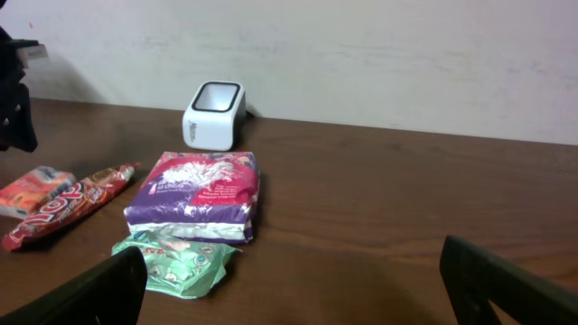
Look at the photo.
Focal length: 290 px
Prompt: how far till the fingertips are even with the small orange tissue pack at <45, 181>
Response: The small orange tissue pack at <45, 181>: 25.1 cm.

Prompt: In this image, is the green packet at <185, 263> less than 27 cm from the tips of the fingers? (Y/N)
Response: Y

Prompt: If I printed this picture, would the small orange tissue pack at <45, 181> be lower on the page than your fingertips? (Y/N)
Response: N.

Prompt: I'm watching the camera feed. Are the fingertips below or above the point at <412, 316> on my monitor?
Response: The fingertips appear above the point at <412, 316> in the shot.

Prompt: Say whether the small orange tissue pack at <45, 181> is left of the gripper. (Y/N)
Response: Y

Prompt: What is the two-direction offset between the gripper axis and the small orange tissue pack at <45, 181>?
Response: Shift 30.8 cm to the left and 10.6 cm down.

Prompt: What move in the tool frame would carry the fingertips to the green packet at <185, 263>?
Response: In the gripper frame, the offset from the fingertips to the green packet at <185, 263> is 8.8 cm to the left, 11.5 cm down and 12.2 cm forward.

